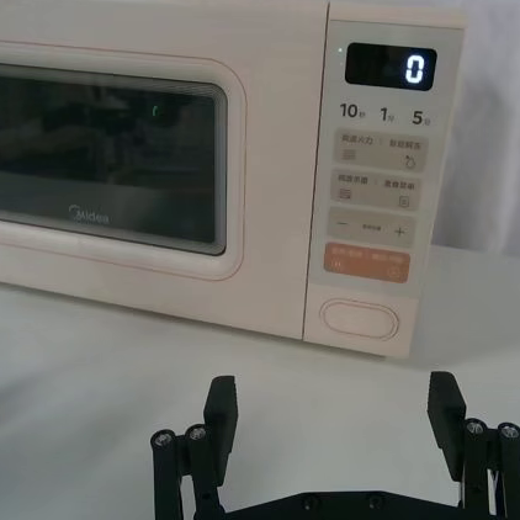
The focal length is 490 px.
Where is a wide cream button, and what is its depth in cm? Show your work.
Pixel: (360, 318)
Edges: (319, 312), (398, 325)
Apparent span = sqrt((398 - 319)^2 + (325 - 312)^2) = 80 px
Real span ≈ 5.8 cm
Distance from the camera = focal length * real span / apparent span = 490 * 5.8 / 80 = 35.5 cm
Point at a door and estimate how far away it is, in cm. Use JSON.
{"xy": [275, 150], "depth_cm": 32.3}
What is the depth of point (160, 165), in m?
0.350
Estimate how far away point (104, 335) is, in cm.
38.2
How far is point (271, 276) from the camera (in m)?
0.359
